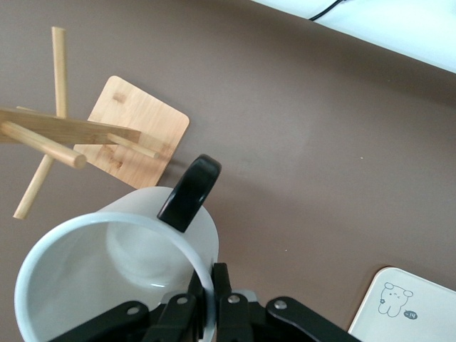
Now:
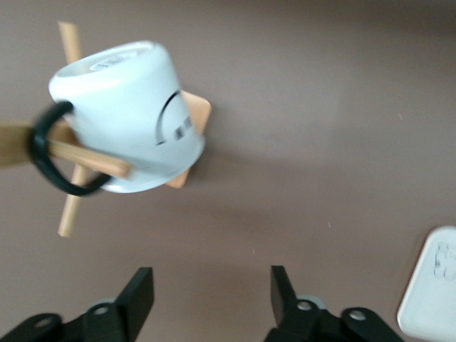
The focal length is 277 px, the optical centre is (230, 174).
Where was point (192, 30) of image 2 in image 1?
[183, 50]
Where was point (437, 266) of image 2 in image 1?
[382, 302]
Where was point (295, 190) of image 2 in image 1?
[258, 212]
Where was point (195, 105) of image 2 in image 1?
[174, 118]
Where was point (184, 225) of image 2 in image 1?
hidden
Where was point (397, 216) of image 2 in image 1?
[350, 250]
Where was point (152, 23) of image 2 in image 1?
[147, 38]
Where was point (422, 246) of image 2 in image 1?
[370, 282]
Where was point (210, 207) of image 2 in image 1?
hidden
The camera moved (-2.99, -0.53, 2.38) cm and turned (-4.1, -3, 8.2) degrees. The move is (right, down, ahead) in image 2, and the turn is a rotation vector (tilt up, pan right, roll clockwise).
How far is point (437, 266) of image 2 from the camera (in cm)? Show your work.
Match in image 1: (382, 302)
Lens distortion: small
Corrected for the turn = (382, 302) rotated by (4.1, 3, -8.2) degrees = (412, 259)
Disparity in x = 412 - 437 = -25 px
Pixels from centre = 412 - 230 = 182 px
Depth = (focal length · move right - pixels from centre · move ahead) / disparity = (277 · (-2.99) - 182 · 2.38) / (-25) = (-828.23 - 433.16) / (-25) = -1261.39 / (-25) = 50.5 cm
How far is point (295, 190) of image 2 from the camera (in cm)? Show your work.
Match in image 1: (258, 212)
Lens distortion: small
Corrected for the turn = (258, 212) rotated by (4.1, 3, -8.2) degrees = (276, 187)
Disparity in x = 276 - 295 = -19 px
Pixels from centre = 276 - 230 = 46 px
Depth = (focal length · move right - pixels from centre · move ahead) / disparity = (277 · (-2.99) - 46 · 2.38) / (-19) = (-828.23 - 109.48) / (-19) = -937.71 / (-19) = 49.4 cm
